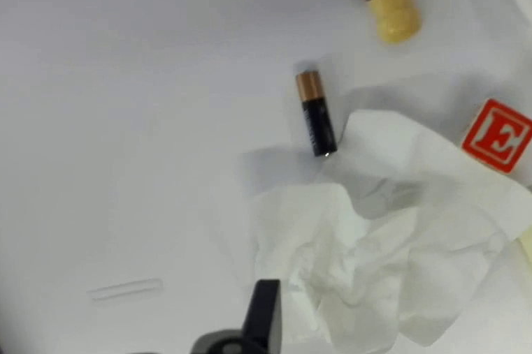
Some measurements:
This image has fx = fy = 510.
**The white paper towel near (x=391, y=247) doesn't move. Which direction in the frame, up or down, does the black battery have to travel to reach it?**
down

**Hey, the place where the red-and-white block near (x=499, y=135) is: how would the black battery near (x=318, y=118) have to move to get there, in the camera's left/right, up/down and forward/back?**
right 9.5 centimeters / down 1.6 centimeters / back 3.4 centimeters

**Is the red-and-white block near (x=499, y=135) positioned on the right or on the left of the white paper towel near (x=391, y=247), as seen in the image?**
right

**Is the red-and-white block near (x=499, y=135) under 5 centimeters wide? (yes/no)**
yes

